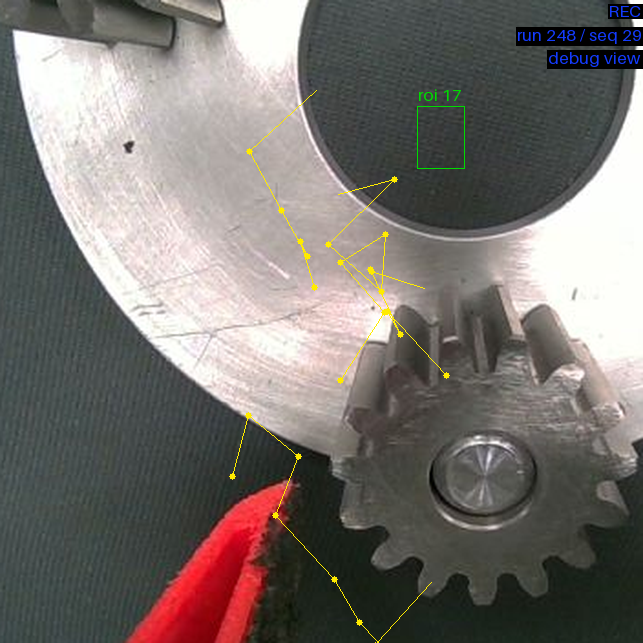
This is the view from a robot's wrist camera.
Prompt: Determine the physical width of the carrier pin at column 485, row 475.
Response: 0.014 m

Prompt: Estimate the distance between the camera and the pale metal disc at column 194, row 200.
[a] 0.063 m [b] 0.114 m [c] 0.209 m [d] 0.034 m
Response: [b] 0.114 m

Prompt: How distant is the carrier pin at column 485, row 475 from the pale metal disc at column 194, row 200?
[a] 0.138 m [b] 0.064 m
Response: [b] 0.064 m

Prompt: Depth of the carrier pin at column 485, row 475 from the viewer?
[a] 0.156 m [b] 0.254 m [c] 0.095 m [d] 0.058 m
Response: [c] 0.095 m

